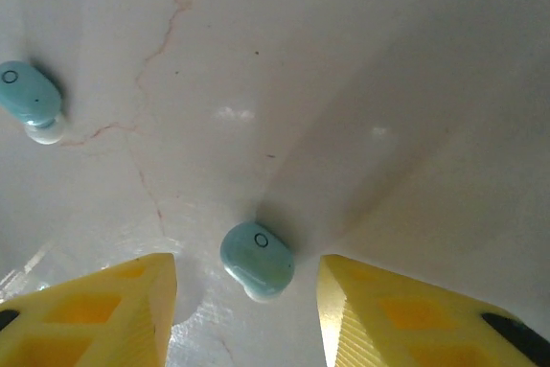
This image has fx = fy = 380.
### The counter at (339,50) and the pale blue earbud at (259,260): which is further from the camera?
Measured from the camera, the farther of the counter at (339,50) and the pale blue earbud at (259,260) is the pale blue earbud.

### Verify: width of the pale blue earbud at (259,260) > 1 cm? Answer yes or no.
yes

